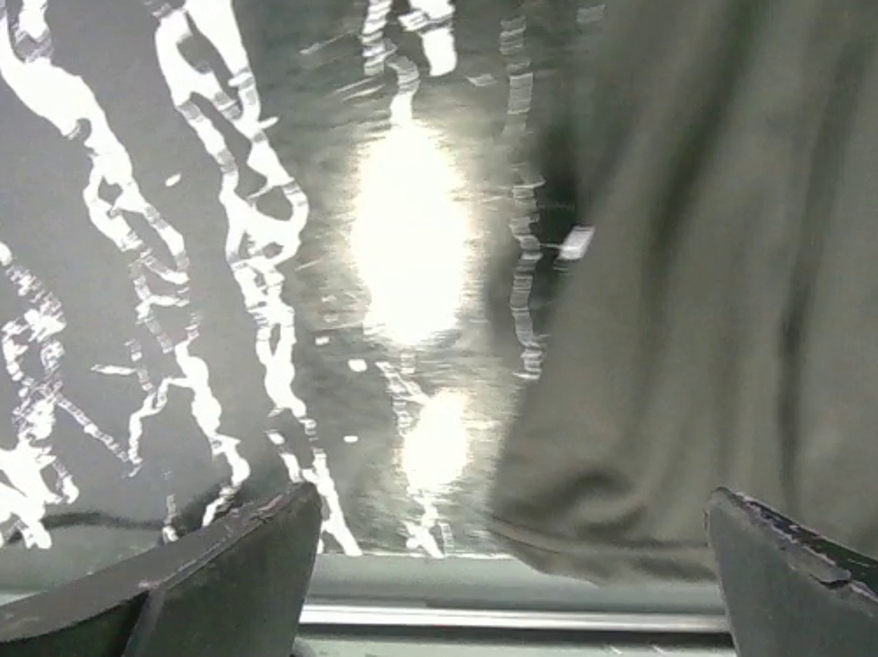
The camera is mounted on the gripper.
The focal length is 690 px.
Measured left/right from the fingertips, the fabric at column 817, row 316 sits 3.9 in to the right.
The forward distance from the fingertips along the approach axis to the fabric is 3.5 in.
